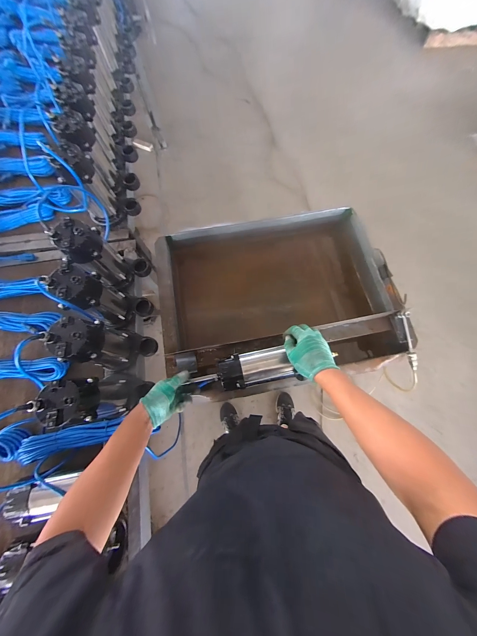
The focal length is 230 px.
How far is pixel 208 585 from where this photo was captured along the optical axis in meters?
0.181

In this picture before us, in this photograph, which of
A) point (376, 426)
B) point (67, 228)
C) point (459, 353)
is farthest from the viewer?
point (459, 353)

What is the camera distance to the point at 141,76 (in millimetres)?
1461

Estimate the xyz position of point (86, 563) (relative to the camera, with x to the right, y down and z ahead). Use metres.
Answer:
(-0.183, 0.296, 0.271)

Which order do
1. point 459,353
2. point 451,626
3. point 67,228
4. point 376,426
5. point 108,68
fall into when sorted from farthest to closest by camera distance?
point 459,353
point 108,68
point 67,228
point 376,426
point 451,626

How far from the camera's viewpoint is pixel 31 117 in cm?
88.3

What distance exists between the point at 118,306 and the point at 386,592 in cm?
72.9

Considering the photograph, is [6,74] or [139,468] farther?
[6,74]

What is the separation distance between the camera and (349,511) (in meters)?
0.238

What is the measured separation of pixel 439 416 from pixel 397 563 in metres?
1.497

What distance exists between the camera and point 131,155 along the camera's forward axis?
0.850 m

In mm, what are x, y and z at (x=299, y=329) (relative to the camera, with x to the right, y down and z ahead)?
(141, 27, 525)

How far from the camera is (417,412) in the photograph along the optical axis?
1.287m

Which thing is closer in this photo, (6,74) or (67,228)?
(67,228)

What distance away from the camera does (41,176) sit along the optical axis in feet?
2.659

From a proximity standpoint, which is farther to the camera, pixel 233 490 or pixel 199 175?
pixel 199 175

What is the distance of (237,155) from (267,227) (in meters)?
1.157

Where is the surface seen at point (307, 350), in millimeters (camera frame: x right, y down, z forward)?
(147, 69, 483)

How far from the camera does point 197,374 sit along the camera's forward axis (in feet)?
2.148

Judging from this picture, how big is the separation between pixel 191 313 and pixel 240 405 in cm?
75.3

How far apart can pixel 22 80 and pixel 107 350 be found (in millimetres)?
1248

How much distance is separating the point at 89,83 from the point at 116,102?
189mm

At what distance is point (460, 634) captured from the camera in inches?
5.73
